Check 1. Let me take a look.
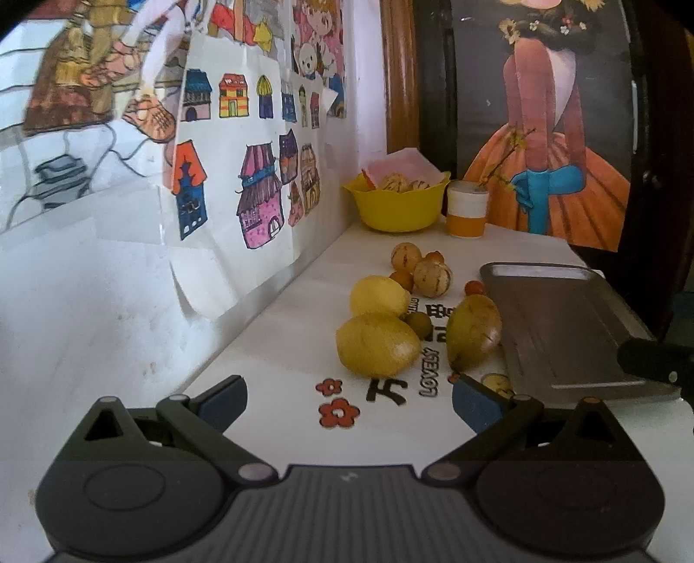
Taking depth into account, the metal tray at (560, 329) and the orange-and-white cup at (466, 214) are 32 centimeters apart.
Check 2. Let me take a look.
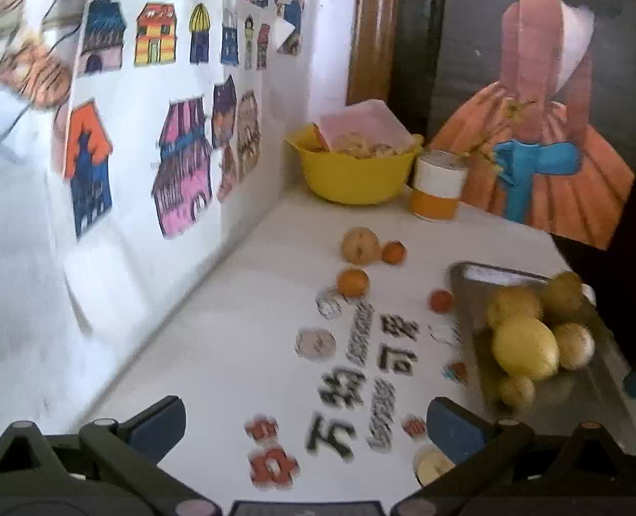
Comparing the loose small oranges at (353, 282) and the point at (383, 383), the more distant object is the loose small oranges at (353, 282).
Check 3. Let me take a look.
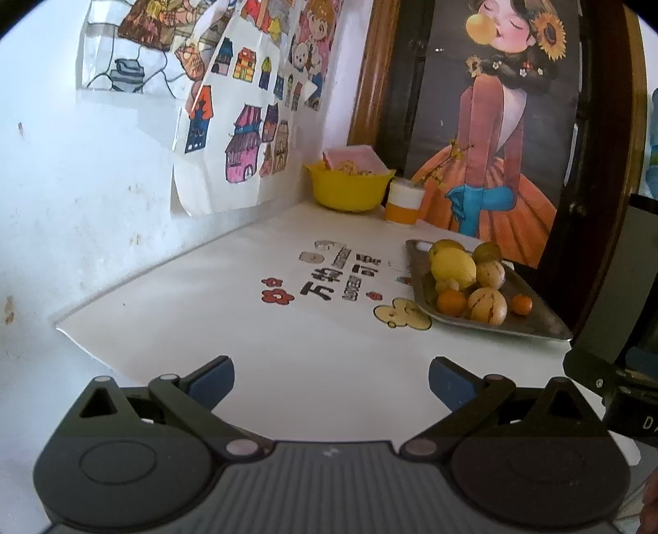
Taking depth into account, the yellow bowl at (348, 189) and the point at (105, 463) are 64 centimeters apart.
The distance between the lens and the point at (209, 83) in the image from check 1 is 21 centimeters.
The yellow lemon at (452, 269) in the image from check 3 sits 36 centimeters from the camera.
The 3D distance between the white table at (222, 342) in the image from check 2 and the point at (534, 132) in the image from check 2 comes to 86 centimeters.
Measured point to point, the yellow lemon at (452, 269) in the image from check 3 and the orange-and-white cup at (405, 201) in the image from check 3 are 34 centimeters apart.
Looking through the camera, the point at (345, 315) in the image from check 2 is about 35 centimeters away.
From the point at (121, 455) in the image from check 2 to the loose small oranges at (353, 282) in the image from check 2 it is 31 centimeters.
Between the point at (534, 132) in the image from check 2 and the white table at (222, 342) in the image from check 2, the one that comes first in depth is the white table at (222, 342) in the image from check 2.
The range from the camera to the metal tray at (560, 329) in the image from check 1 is 31 centimeters.
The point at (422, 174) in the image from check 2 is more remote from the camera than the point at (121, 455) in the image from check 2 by 49 centimeters.
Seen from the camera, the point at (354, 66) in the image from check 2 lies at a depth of 62 centimeters.
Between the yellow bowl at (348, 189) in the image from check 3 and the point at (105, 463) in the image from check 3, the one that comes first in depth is the point at (105, 463) in the image from check 3.
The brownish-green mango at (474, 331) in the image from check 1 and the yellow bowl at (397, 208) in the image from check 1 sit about 35 centimeters from each other.
